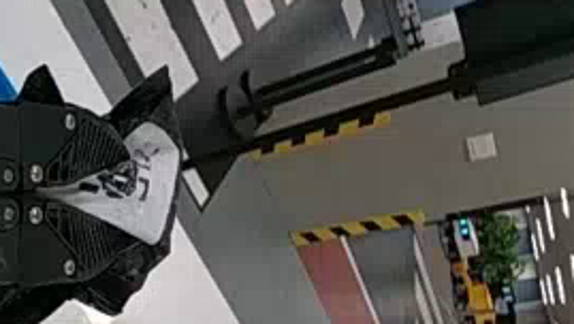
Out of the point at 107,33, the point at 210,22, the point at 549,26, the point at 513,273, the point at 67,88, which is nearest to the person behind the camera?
the point at 67,88

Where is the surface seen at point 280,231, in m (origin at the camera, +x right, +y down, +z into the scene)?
(-0.040, 0.413, 2.714)

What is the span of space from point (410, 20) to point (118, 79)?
443.90 inches

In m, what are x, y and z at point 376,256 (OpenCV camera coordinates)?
(0.902, 0.966, 4.652)

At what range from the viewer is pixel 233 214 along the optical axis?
2.251m

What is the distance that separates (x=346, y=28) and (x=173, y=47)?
15.231 ft

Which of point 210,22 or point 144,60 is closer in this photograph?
point 144,60

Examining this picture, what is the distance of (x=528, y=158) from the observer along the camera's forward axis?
2.289m

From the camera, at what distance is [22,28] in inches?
17.29

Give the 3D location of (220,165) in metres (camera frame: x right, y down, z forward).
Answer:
(-0.325, 0.018, 2.257)

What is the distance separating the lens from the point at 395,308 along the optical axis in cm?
488.6

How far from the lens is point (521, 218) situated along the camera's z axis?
9.114m

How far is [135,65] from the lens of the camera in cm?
185.7

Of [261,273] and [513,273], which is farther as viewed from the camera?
[513,273]

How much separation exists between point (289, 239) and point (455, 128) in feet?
3.748

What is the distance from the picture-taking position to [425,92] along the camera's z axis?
148.9 cm

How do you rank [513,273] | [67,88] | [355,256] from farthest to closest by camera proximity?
[513,273]
[355,256]
[67,88]

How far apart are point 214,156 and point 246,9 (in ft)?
5.527

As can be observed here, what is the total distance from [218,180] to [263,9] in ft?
5.733

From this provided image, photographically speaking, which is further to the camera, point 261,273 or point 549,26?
point 261,273

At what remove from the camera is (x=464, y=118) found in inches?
89.48

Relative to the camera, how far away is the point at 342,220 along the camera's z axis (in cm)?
269.0

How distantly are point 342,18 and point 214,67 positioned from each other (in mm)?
4165
